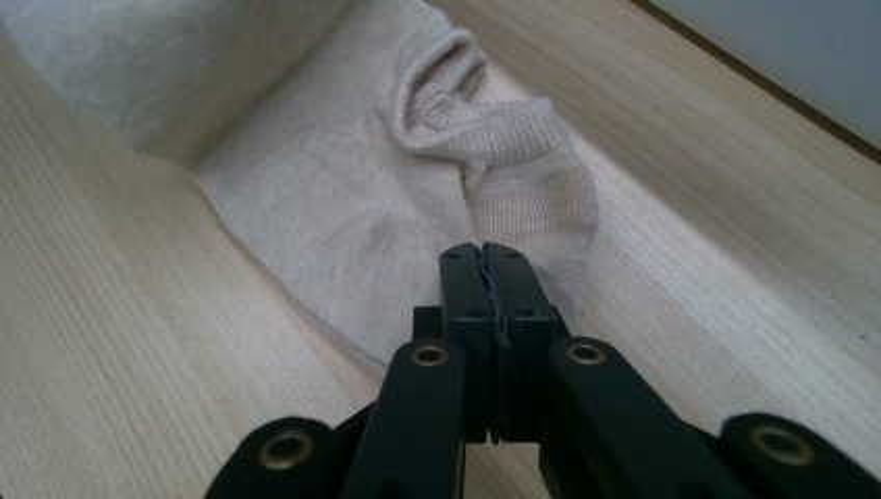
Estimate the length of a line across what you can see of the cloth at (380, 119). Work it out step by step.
Physical size ≈ 8.4 cm
Edge pixels: (258, 257), (461, 29)
Size in the image = sqrt((461 - 258)^2 + (257 - 29)^2) = 305 px
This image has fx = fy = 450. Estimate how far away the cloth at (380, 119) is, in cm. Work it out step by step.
Distance from the camera = focal length * physical size / size in the image = 450 * 8.4 / 305 = 12.4 cm
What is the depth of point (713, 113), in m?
0.125
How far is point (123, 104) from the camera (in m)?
0.107
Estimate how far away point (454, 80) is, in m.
0.124
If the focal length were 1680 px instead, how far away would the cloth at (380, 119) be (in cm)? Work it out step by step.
Distance from the camera = focal length * physical size / size in the image = 1680 * 8.4 / 305 = 46.3 cm
